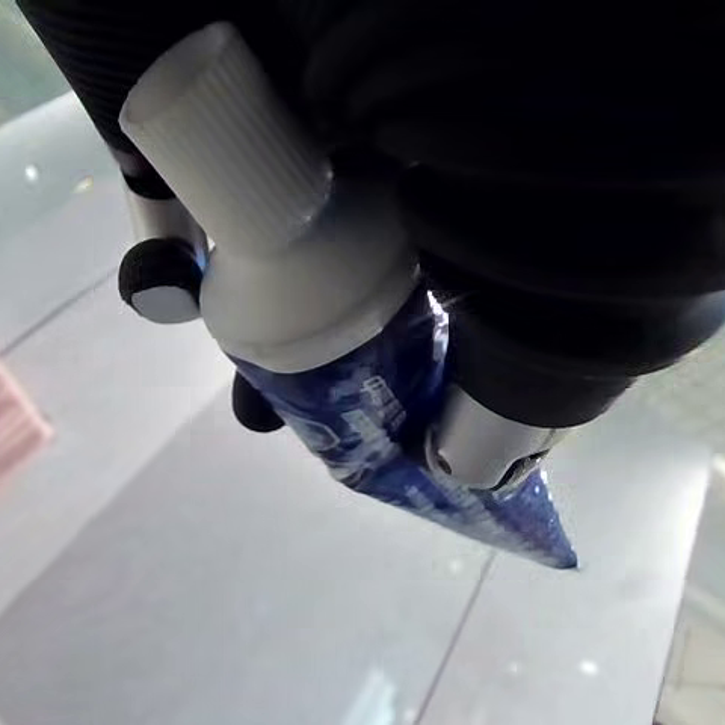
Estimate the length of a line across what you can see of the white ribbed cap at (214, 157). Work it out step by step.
Actual size ≈ 2.0 cm
Edge pixels: (174, 190), (281, 102)
Size in pixels = √((281 − 174)² + (190 − 102)²) = 139 px
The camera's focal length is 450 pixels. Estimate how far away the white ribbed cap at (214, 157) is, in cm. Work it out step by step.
Distance from the camera = focal length × actual size ÷ size in pixels = 450 × 2.0 ÷ 139 = 6.5 cm
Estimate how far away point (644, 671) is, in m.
1.375
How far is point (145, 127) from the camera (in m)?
0.062
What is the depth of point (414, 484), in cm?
12.2
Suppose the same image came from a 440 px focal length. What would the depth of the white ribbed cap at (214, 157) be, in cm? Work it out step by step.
Distance from the camera = focal length × actual size ÷ size in pixels = 440 × 2.0 ÷ 139 = 6.3 cm
